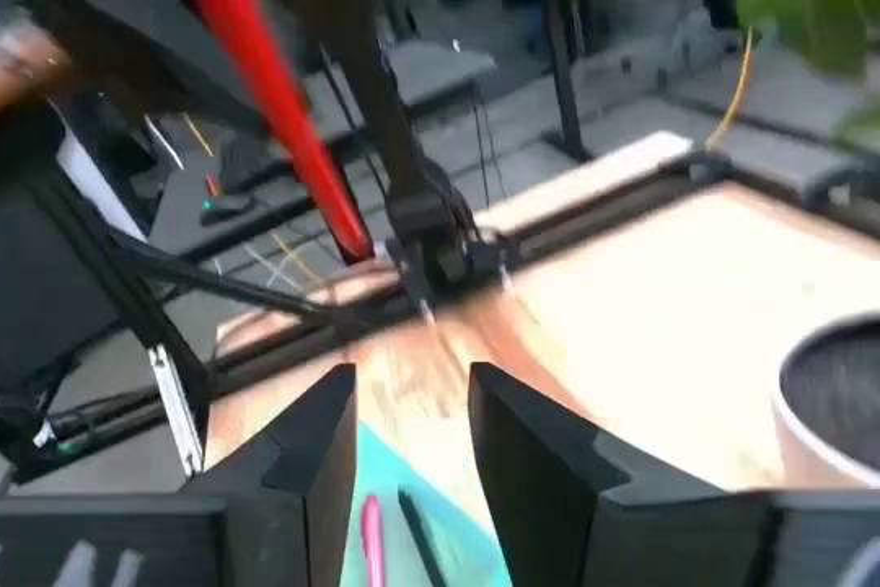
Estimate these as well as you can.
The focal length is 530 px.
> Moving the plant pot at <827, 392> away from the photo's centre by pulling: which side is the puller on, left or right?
Right.
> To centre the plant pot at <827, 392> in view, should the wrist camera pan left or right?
Right.
